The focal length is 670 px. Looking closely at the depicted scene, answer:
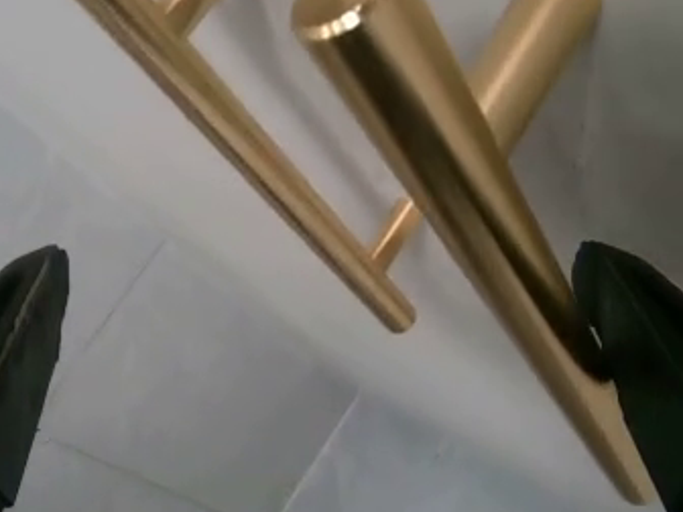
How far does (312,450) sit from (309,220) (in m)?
0.724

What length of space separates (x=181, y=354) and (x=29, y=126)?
0.264m

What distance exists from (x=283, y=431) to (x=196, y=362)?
0.578ft

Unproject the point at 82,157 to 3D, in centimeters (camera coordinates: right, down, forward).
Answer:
(-20.1, -7.7, 50.1)

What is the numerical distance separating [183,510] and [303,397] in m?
0.187

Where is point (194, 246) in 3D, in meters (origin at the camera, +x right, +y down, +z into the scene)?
(-0.130, -0.008, 0.576)

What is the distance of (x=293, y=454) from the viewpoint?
80.4 cm

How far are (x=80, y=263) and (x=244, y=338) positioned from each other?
20.8 cm

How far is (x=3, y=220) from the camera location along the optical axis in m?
0.486

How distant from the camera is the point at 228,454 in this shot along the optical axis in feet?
2.395

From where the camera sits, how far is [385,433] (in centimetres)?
82.4

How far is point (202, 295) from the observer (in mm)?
635

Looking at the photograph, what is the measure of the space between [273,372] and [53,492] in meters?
0.259

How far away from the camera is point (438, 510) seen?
745mm

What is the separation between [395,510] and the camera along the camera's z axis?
2.515ft

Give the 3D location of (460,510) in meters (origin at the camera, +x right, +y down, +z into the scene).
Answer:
(0.130, 0.280, 0.733)

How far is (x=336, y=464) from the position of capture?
832 millimetres

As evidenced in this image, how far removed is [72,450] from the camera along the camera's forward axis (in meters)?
0.588
